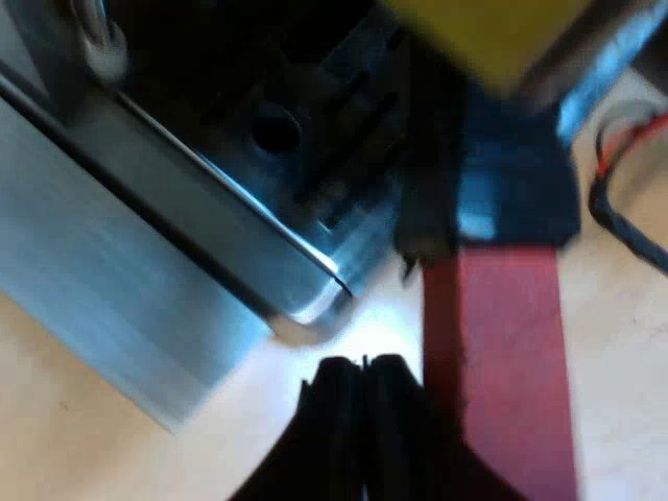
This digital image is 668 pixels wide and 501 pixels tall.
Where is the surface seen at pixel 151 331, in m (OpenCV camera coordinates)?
(-0.068, 0.023, 0.228)

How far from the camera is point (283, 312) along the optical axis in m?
0.241

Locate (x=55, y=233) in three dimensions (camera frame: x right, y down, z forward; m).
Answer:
(-0.102, -0.012, 0.228)

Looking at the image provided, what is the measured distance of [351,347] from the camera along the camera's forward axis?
29.3cm

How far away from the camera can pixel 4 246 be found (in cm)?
22.3

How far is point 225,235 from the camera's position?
23.9 cm

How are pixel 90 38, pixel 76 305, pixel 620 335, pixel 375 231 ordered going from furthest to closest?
pixel 620 335, pixel 375 231, pixel 76 305, pixel 90 38

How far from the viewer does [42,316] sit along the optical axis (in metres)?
0.220

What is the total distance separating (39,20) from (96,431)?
0.161 m

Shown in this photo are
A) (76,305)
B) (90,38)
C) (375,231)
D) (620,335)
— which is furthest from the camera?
(620,335)

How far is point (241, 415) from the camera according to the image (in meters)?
0.276

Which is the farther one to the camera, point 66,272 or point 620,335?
point 620,335

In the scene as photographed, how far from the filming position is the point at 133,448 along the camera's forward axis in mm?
264

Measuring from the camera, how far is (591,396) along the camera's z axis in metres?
0.315

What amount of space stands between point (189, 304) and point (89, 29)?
9.7 cm

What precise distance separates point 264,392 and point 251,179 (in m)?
0.097

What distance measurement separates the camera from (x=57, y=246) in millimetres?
227

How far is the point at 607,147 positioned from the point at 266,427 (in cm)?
23.3

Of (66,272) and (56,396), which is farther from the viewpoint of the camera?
(56,396)

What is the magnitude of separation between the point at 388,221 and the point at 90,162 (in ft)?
0.378

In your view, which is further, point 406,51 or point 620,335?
point 620,335

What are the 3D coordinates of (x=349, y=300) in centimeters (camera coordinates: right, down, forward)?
(0.3, 1.3, 24.5)

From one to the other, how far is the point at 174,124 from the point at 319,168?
2.25 inches
